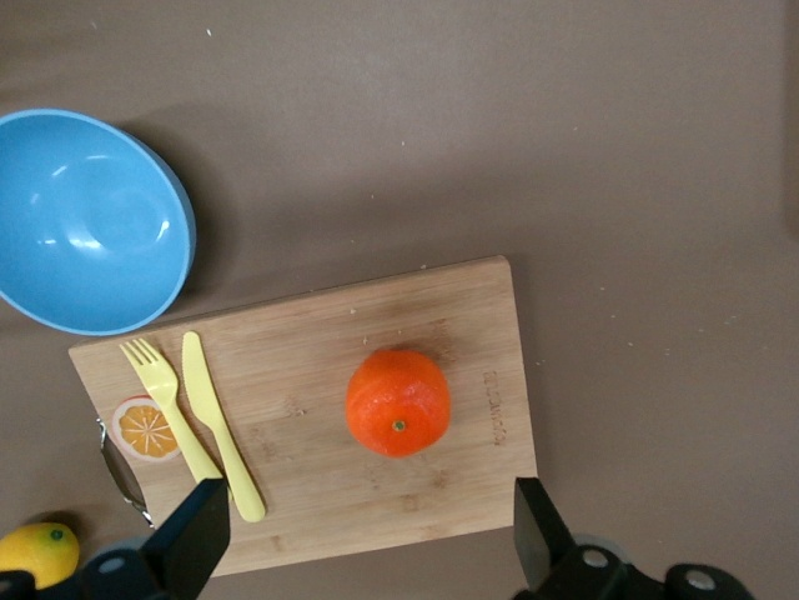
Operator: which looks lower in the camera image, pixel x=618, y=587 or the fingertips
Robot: pixel x=618, y=587
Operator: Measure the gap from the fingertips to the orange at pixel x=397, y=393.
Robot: roughly 147 millimetres
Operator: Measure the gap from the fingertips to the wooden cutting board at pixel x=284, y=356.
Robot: roughly 210 millimetres
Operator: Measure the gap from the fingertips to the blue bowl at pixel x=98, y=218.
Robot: roughly 278 millimetres
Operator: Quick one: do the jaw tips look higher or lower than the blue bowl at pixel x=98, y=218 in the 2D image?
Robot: lower
